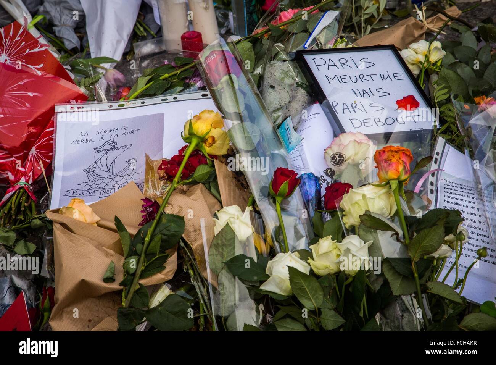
Could you check which is nearer to the camera, the clear plastic flower wrap at (253, 138) or the paper note at (116, 144)?
A. the paper note B. the clear plastic flower wrap
Answer: B.
Tell me the distance from the viewpoint to the brown kraft paper wrapping at (94, 262).
A. 3.87 m B. 0.84 m C. 0.39 m D. 1.81 m
Answer: B.
Width across the brown kraft paper wrapping at (94, 262), please.
A. 0.07 m B. 0.24 m C. 0.13 m D. 0.44 m
Answer: B.
If I'm looking through this camera, how far away is the black picture frame?
A. 0.60 m B. 1.03 m
Answer: B.
